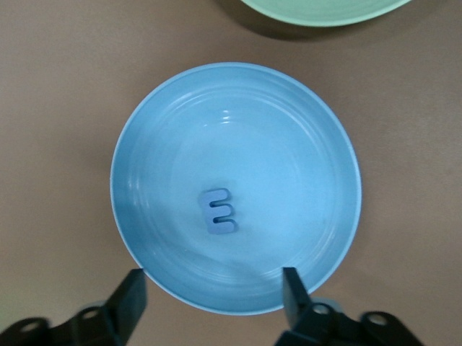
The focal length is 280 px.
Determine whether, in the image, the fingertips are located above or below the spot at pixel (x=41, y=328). above
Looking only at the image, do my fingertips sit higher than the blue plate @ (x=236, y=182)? no
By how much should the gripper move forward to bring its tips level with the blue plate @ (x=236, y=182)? approx. 8.0 cm
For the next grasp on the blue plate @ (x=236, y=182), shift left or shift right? right
